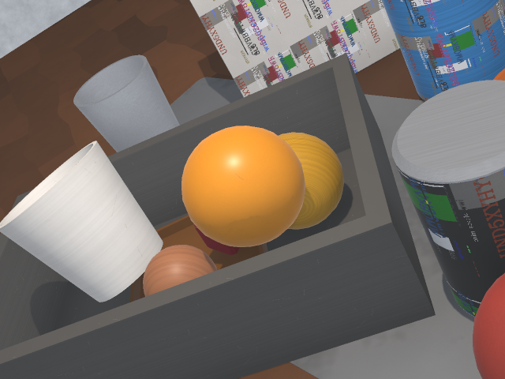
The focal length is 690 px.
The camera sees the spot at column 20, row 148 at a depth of 88.9 cm.
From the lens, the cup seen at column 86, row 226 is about 43.1 cm away.
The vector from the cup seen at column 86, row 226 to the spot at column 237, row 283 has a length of 11.6 cm.
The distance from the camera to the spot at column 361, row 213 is 47.9 cm.
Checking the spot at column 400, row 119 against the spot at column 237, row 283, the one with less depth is the spot at column 237, row 283.
